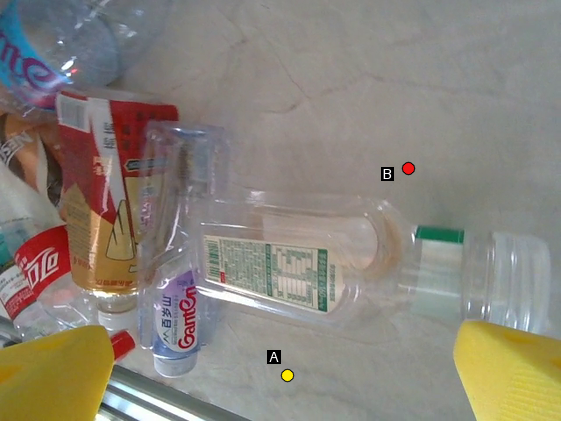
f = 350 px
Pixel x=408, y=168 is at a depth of 18 cm.
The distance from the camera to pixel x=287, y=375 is 25 cm.
